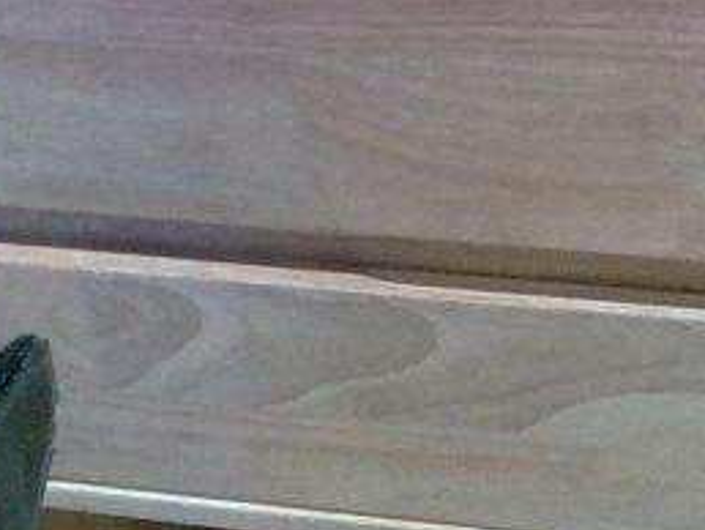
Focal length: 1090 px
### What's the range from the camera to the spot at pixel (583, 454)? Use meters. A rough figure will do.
Approximately 0.46 m

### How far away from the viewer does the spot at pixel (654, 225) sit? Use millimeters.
Approximately 384 mm

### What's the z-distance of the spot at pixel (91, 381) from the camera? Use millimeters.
Approximately 484 mm

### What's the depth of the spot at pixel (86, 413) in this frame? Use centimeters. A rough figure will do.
Approximately 50 cm

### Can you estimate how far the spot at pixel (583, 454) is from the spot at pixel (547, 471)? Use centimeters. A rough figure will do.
Approximately 2 cm

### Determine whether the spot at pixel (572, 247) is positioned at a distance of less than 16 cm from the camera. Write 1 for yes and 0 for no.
0

